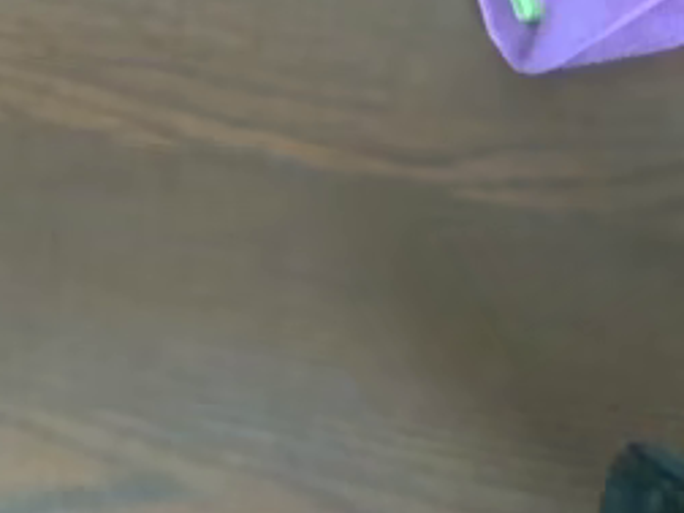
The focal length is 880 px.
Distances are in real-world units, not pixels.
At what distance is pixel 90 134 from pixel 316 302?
0.16 metres

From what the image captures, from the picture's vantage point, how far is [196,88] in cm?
50.1

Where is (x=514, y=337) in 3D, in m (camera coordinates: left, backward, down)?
(-0.081, -0.458, 0.039)

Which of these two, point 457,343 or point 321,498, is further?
point 457,343

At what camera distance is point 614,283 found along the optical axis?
47.9 centimetres

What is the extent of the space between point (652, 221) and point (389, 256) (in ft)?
0.46

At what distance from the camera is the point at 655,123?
52.8 cm

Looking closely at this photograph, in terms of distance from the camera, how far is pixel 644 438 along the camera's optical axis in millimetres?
444

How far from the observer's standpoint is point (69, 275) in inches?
17.30

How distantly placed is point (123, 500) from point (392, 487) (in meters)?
0.12

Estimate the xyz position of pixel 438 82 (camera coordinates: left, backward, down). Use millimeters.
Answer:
(-53, -524, -101)

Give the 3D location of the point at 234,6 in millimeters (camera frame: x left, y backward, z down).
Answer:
(66, -532, -154)

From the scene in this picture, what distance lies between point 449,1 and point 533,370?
0.770 ft

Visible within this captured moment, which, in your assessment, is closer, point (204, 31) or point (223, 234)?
point (223, 234)

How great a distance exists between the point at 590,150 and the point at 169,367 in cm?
26.0

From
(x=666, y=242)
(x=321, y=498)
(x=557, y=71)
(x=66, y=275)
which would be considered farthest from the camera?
(x=557, y=71)

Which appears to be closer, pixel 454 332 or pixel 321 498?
pixel 321 498

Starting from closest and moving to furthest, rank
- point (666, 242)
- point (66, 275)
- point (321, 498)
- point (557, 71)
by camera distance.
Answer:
point (321, 498)
point (66, 275)
point (666, 242)
point (557, 71)

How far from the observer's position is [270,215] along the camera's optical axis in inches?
18.53

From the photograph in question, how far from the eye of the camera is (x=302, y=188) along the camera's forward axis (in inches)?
18.90

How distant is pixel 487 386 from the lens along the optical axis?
17.50 inches

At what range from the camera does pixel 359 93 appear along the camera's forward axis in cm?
51.3

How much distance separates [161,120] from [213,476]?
0.20 metres
